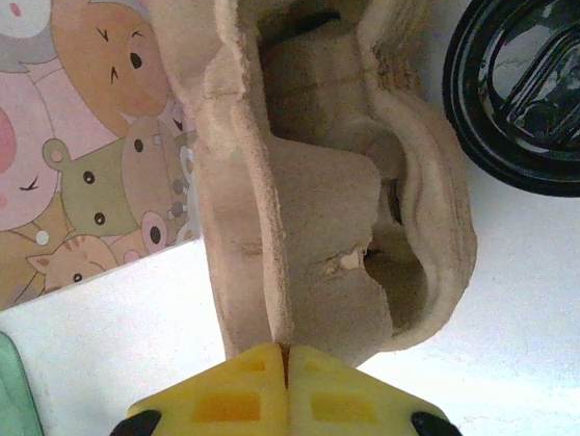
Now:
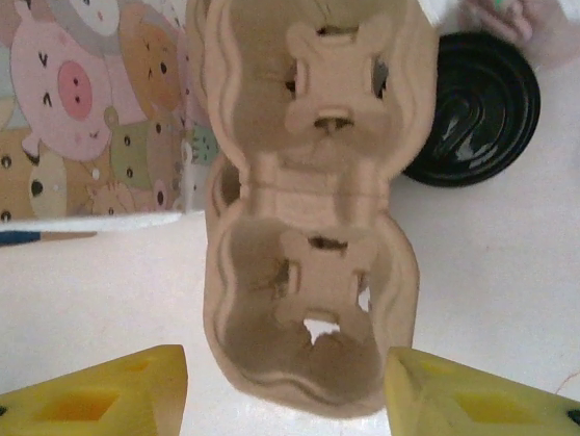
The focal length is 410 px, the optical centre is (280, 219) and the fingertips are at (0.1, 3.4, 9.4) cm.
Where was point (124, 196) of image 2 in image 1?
[95, 251]
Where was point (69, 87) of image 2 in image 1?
out of view
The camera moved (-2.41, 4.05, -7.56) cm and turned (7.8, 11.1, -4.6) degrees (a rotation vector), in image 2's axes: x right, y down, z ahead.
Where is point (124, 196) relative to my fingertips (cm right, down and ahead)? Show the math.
In image 1: (95, 251)
Lens distortion: small
Without the rotation = (95, 251) rotated by (-7.8, -11.1, 4.6) degrees = (-21, 295)
Disparity in x = -21 - 124 = -145 px
Pixels from centre = -21 - 280 = -301 px
Depth = (focal length * move right - pixels from centre * move ahead) / disparity = (410 * (-2.41) - (-301) * (-7.56)) / (-145) = (-988.1 - 2275.56) / (-145) = -3263.66 / (-145) = 22.5 cm
Right of the camera = (x - centre x) * depth / focal length = (124 - 280) * 22.5 / 410 = -8.6 cm
Down from the camera = (y - centre y) * depth / focal length = (196 - 219) * 22.5 / 410 = -1.3 cm
From the fingertips = (right, down, depth) - fingertips = (-8.6, -1.3, 22.5) - (0.1, 3.4, 9.4) = (-8.7, -4.7, 13.1) cm
Is that point where the fingertips would close? no
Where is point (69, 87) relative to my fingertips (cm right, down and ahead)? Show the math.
In image 1: out of view, so can't triangulate
Depth by eye: about 18.8 cm
Right of the camera = (x - centre x) * depth / focal length = (69 - 280) * 18.8 / 410 = -9.7 cm
Down from the camera = (y - centre y) * depth / focal length = (87 - 219) * 18.8 / 410 = -6.1 cm
From the fingertips = (right, down, depth) - fingertips = (-9.7, -6.1, 18.8) - (0.1, 3.4, 9.4) = (-9.8, -9.5, 9.4) cm
Is that point where the fingertips would close? no
